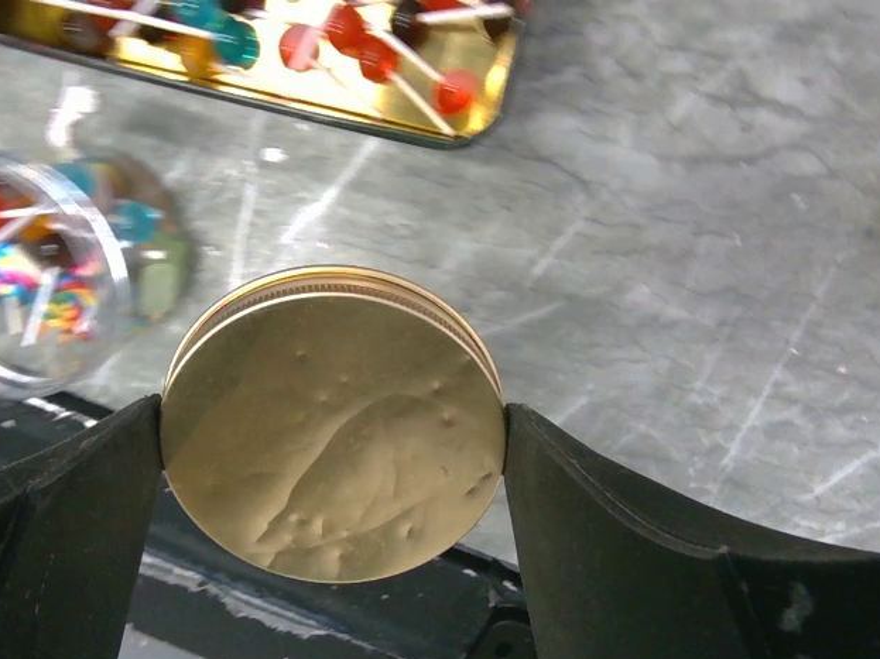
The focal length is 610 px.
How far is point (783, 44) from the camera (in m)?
0.188
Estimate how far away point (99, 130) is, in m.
0.239
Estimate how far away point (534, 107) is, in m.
0.207
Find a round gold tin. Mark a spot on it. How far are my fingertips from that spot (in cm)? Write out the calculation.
Where the fingertips would meet: at (333, 413), depth ≈ 14.9 cm
Round gold tin: at (331, 433), depth ≈ 14.0 cm
Forward = object depth − fingertip depth = 14.0 − 14.9 = -0.9 cm
Right of the fingertips ≈ 0.0 cm
Down from the fingertips ≈ 0.4 cm
Straight-line distance = √(forward² + right² + down²) = √((-0.9)² + 0.0² + 0.4²) = 1.0 cm
